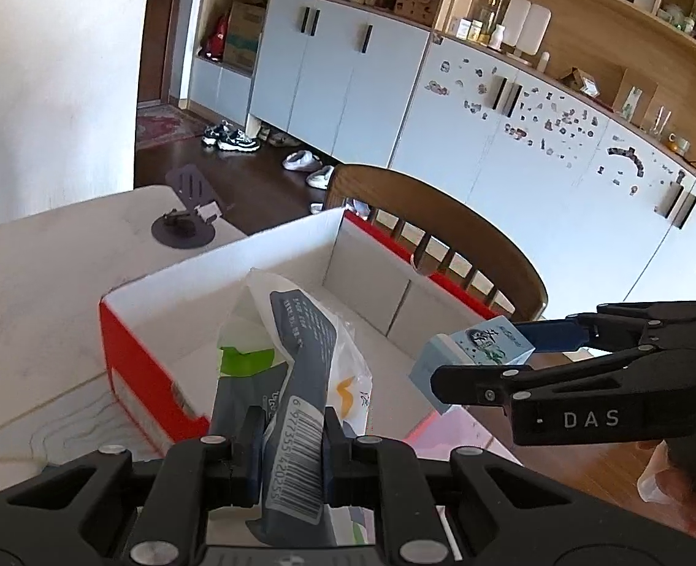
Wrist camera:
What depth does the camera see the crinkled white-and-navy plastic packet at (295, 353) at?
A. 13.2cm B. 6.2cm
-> A
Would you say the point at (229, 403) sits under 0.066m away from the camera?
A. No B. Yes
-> A
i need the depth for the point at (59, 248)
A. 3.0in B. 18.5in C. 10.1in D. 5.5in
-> B
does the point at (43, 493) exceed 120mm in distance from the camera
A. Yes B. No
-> B
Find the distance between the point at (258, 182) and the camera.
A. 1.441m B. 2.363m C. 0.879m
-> B
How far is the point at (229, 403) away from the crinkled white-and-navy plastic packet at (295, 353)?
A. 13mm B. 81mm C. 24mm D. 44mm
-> C
